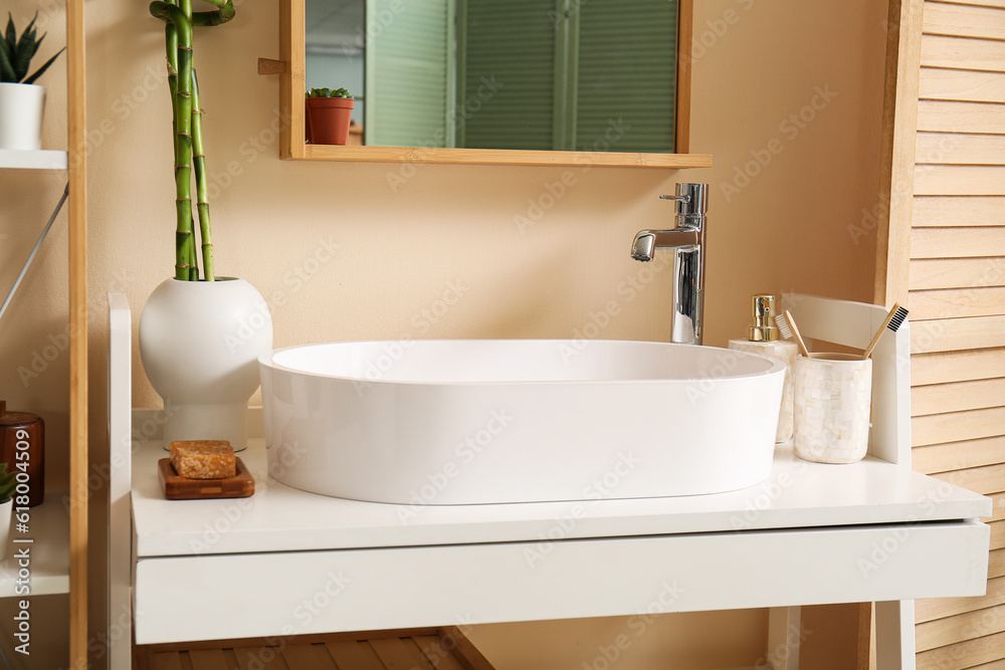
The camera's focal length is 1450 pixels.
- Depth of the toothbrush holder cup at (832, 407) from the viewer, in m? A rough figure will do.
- Somewhere near 1.6 m.
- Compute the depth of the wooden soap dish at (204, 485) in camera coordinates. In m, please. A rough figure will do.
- That's 1.4 m.
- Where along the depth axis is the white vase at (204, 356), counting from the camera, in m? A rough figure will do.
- 1.6 m.
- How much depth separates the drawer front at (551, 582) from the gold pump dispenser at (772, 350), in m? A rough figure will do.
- Around 0.3 m, I think.
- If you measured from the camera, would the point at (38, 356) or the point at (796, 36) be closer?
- The point at (38, 356) is nearer.
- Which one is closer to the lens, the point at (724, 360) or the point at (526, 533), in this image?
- The point at (526, 533) is nearer the lens.
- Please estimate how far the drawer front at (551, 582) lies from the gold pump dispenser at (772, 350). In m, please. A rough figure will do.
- Straight line: 0.4 m.
